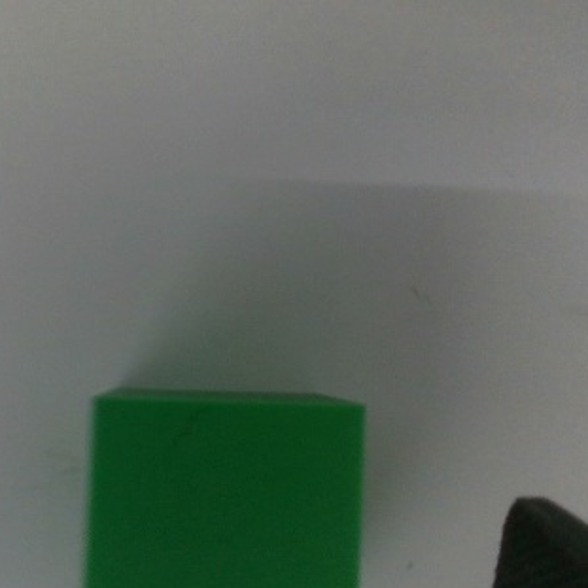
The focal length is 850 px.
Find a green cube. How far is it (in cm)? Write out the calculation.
Location: (225, 534)
Edge pixels: (86, 533), (360, 543)
Size in pixels = sqrt((360 - 86)^2 + (543 - 533)^2) = 274 px
Physical size: about 5.0 cm
Depth = focal length * physical size / size in pixels = 850 * 5.0 / 274 = 15.5 cm
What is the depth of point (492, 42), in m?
0.202
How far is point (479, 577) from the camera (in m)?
0.197
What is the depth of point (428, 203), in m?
0.201
